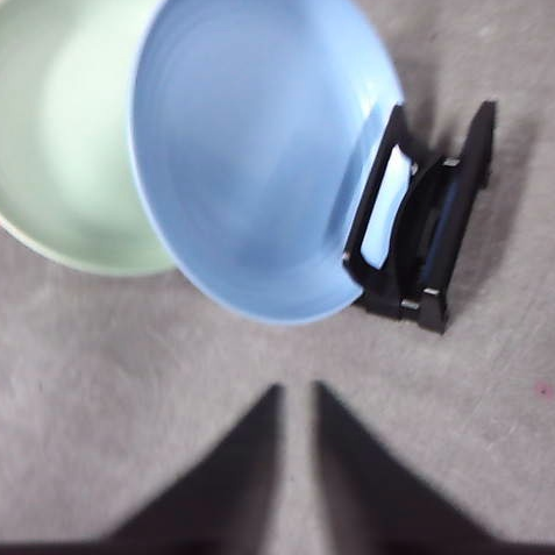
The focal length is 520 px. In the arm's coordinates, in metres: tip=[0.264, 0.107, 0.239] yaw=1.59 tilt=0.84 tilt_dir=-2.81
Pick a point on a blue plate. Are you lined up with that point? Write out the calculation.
Blue plate: pixel (251, 159)
Spot straight below the gripper: (411, 467)
Gap right in the picture ≈ -0.068 m
Gap up in the picture ≈ 0.163 m
Picture right, in the arm's axes = (cos(yaw), sin(yaw)) = (cos(1.59), sin(1.59)) = (-0.019, 1.000)
Picture up, in the arm's axes = (-sin(yaw), cos(yaw)) = (-1.000, -0.019)
Move = gap right × picture right + gap up × picture up = -0.068 × (-0.019, 1.000) + 0.163 × (-1.000, -0.019) = (-0.162, -0.071) m
Target = tip + move = (0.264, 0.107) + (-0.162, -0.071) = (0.102, 0.036) m
Distance to move = √((-0.162)² + (-0.071)²) = 0.177 m
Lined up (within 0.02 m)? 0.177 ≥ 0.02, so no
